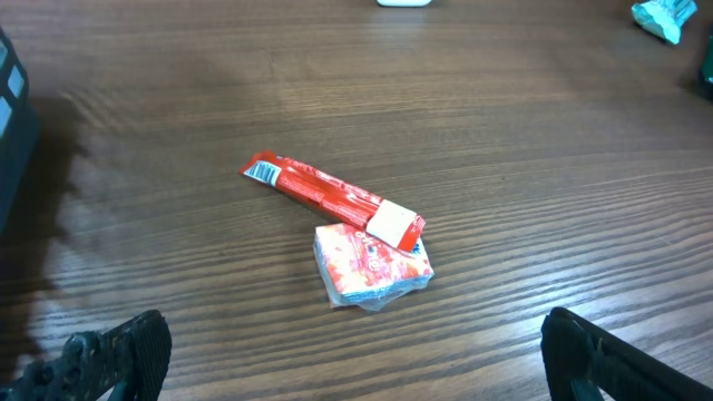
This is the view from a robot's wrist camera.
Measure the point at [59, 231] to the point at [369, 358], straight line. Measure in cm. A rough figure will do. 23 centimeters
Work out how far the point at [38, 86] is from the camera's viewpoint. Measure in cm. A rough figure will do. 31 centimeters
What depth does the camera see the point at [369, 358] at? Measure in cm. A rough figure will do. 24 centimeters
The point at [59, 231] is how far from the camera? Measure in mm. 244 millimeters
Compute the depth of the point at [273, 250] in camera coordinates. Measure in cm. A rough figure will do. 26 centimeters
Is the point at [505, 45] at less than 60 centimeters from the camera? yes
